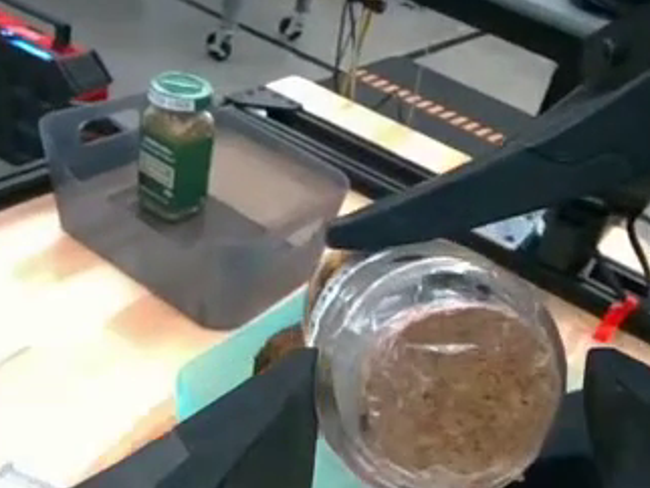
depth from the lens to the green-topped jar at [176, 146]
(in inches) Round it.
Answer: Roughly 19 inches.
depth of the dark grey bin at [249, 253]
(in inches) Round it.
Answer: Roughly 16 inches.
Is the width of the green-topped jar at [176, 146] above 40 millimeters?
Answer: yes
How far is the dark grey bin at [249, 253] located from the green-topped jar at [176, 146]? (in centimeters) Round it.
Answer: Somewhere around 13 centimeters.
